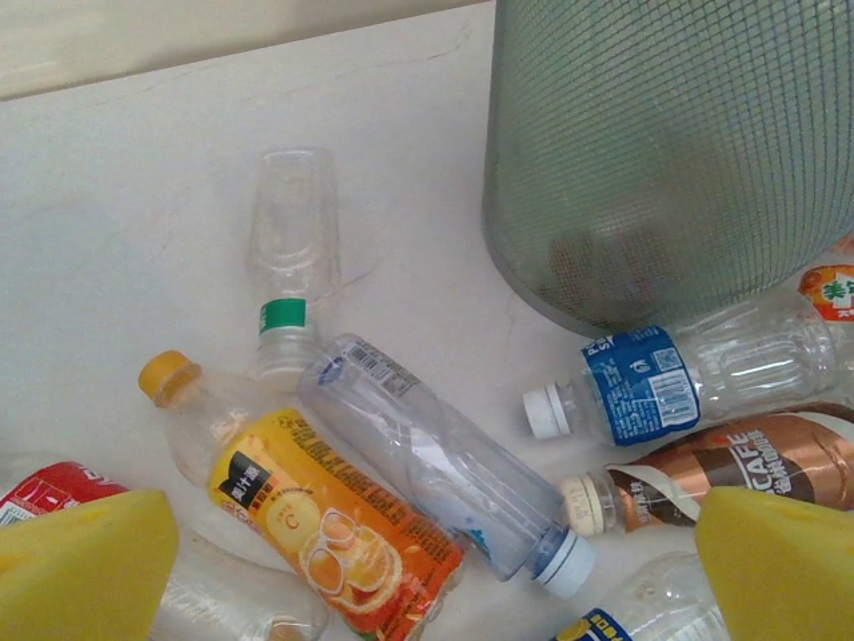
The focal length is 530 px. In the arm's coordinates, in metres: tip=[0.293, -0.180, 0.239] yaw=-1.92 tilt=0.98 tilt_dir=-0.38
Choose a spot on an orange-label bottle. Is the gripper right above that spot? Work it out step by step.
Orange-label bottle: pixel (334, 514)
Going straight down, the gripper lands at: (421, 580)
Gap right in the picture ≈ -0.041 m
Gap up in the picture ≈ 0.029 m
Picture right, in the arm's axes = (cos(yaw), sin(yaw)) = (cos(-1.92), sin(-1.92)) = (-0.342, -0.940)
Picture up, in the arm's axes = (-sin(yaw), cos(yaw)) = (0.940, -0.342)
Move = gap right · picture right + gap up · picture up = -0.041 · (-0.342, -0.940) + 0.029 · (0.940, -0.342) = (0.041, 0.029) m
New position = tip + move = (0.293, -0.180) + (0.041, 0.029) = (0.334, -0.151) m
Distance to move = √(0.041² + 0.029²) = 0.050 m
Lined up (within 0.02 m)? 0.050 ≥ 0.02, so no
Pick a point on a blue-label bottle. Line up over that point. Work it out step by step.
Blue-label bottle: pixel (667, 381)
Going straight down, the gripper lands at: (421, 580)
Gap right in the picture ≈ 0.130 m
Gap up in the picture ≈ 0.093 m
Picture right, in the arm's axes = (cos(yaw), sin(yaw)) = (cos(-1.92), sin(-1.92)) = (-0.342, -0.940)
Picture up, in the arm's axes = (-sin(yaw), cos(yaw)) = (0.940, -0.342)
Move = gap right · picture right + gap up · picture up = 0.130 · (-0.342, -0.940) + 0.093 · (0.940, -0.342) = (0.043, -0.154) m
New position = tip + move = (0.293, -0.180) + (0.043, -0.154) = (0.336, -0.334) m
Distance to move = √(0.043² + (-0.154)²) = 0.160 m
Lined up before the move (within 0.02 m)? 0.160 ≥ 0.02, so no
